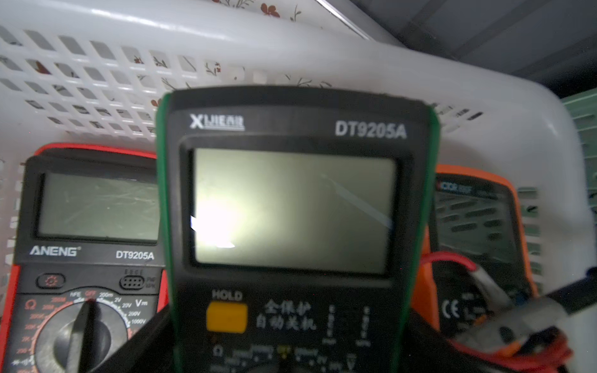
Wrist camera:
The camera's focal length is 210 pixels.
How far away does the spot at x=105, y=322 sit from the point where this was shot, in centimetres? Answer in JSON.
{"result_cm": 11.8}
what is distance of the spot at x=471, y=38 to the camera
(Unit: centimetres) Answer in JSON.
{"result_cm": 22.6}
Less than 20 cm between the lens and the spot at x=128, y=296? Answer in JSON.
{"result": true}
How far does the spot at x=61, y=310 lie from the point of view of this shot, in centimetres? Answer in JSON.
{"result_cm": 11.3}
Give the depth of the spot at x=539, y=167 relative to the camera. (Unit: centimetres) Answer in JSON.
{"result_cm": 12.6}
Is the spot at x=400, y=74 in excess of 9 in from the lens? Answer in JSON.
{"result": false}
